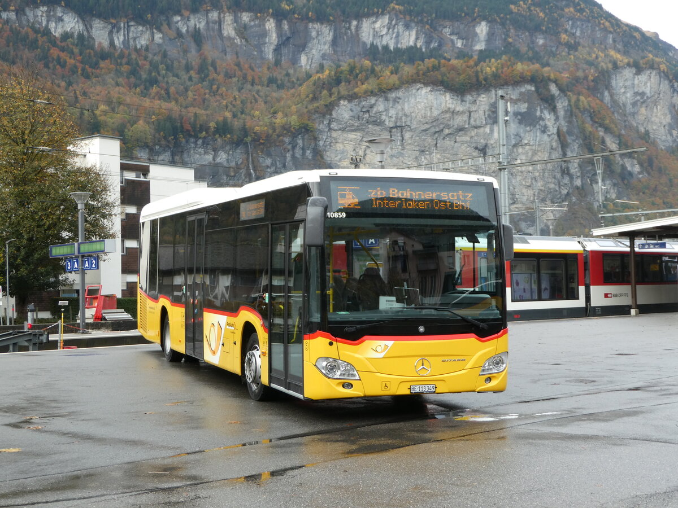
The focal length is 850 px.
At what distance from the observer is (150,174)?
75438mm

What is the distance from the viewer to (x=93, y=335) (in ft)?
91.5

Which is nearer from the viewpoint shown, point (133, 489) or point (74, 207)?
point (133, 489)

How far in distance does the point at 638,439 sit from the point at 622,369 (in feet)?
23.0

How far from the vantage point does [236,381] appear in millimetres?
13375

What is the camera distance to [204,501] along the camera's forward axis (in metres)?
5.88

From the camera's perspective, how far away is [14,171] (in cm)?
4597

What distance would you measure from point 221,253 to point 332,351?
3.86 meters

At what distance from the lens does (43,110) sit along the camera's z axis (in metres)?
47.0

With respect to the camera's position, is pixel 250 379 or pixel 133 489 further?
pixel 250 379

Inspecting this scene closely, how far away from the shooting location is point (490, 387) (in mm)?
9352

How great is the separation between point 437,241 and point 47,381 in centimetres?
763

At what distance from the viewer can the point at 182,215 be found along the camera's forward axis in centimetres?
1441

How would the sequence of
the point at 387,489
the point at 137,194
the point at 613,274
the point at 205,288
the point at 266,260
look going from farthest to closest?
1. the point at 137,194
2. the point at 613,274
3. the point at 205,288
4. the point at 266,260
5. the point at 387,489

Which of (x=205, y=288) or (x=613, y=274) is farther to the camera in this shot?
(x=613, y=274)

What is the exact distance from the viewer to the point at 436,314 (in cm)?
907

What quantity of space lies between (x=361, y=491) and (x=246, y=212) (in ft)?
19.0

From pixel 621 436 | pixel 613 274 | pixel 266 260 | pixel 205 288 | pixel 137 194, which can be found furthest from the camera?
pixel 137 194

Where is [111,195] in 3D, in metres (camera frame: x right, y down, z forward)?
(-14.22, -3.69, 53.34)

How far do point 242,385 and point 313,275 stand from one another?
14.1 feet

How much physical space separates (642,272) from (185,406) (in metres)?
30.6

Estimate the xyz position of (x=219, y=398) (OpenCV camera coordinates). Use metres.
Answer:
(-1.59, 1.93, 11.36)

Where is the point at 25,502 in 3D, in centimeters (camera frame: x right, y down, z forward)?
(-219, 174, 597)
